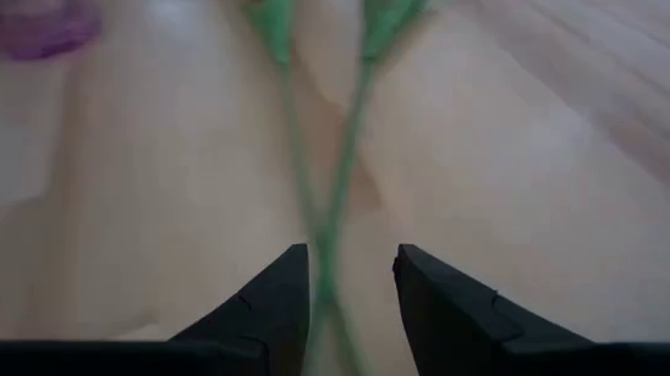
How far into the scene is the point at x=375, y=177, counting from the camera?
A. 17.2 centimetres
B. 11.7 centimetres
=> A.
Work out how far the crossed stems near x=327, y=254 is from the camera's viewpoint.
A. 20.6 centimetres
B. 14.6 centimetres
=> B.
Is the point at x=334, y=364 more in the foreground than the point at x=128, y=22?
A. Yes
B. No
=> A.
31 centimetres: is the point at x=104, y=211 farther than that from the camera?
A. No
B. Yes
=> A.
